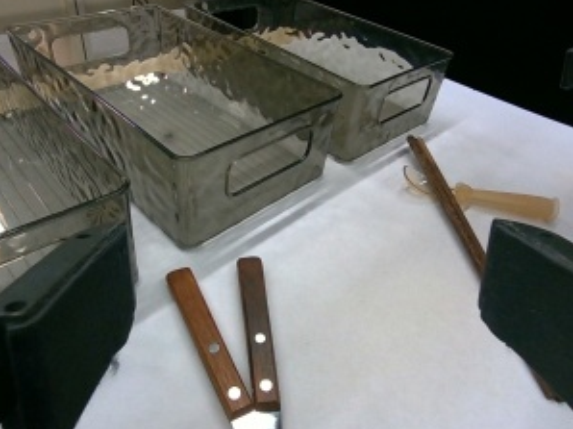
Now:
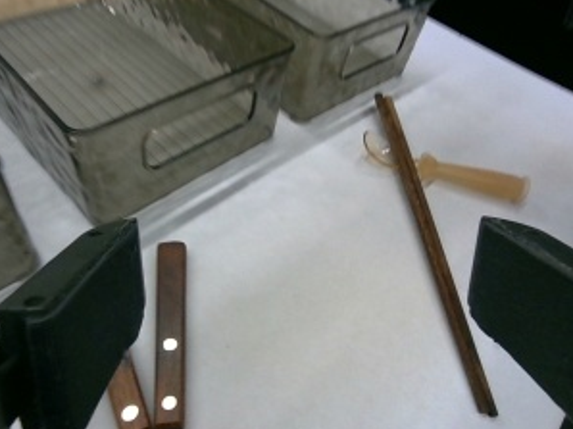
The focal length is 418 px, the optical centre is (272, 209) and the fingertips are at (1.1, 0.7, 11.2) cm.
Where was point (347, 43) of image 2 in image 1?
[383, 92]
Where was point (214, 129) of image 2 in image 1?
[278, 165]
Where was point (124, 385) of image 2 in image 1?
[225, 370]
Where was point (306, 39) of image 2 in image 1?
[350, 89]
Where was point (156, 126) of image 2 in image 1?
[236, 157]
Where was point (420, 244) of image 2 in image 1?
[467, 256]
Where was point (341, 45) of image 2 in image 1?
[378, 94]
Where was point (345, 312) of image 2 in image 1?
[408, 314]
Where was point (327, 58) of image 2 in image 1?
[367, 105]
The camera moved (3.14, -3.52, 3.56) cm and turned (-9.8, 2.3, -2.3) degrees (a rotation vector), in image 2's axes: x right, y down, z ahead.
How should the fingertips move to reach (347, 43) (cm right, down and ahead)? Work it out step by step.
Same point in image 1: (383, 92)
Lens distortion: small
Corrected for the turn = (383, 92) rotated by (9.8, -2.3, 2.3) degrees = (378, 17)
Disparity in x = 378 - 347 = 31 px
Pixels from centre = 378 - 272 = 106 px
Depth = (focal length × move right - pixels from centre × move ahead) / disparity = (418 × 3.14 - 106 × 3.56) / 31 = (1312.52 - 377.36) / 31 = 935.16 / 31 = 30.2 cm
Right of the camera = (x - centre x) × depth / focal length = (347 - 272) × 30.2 / 418 = 5.4 cm
Down from the camera = (y - centre y) × depth / focal length = (43 - 209) × 30.2 / 418 = -12.0 cm
Offset = (right, down, depth) - fingertips = (5.4, -12.0, 30.2) - (1.1, 0.7, 11.2) = (4.3, -12.7, 19.0) cm
Between the fingers? no
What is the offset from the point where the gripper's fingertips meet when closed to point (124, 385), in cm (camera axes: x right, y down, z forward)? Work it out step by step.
Same point in image 1: (225, 370)
Lens distortion: small
Corrected for the turn = (225, 370) rotated by (9.8, -2.3, 2.3) degrees = (206, 291)
Disparity in y = 291 - 385 = -94 px
Pixels from centre = 291 - 209 = 82 px
Depth = (focal length × move down - pixels from centre × move ahead) / disparity = (418 × (-3.52) - 82 × 3.56) / (-94) = (-1471.36 - 291.92) / (-94) = -1763.28 / (-94) = 18.8 cm
Right of the camera = (x - centre x) × depth / focal length = (124 - 272) × 18.8 / 418 = -6.7 cm
Down from the camera = (y - centre y) × depth / focal length = (385 - 209) × 18.8 / 418 = 7.9 cm
Offset = (right, down, depth) - fingertips = (-6.7, 7.9, 18.8) - (1.1, 0.7, 11.2) = (-7.8, 7.2, 7.6) cm
Between the fingers? no
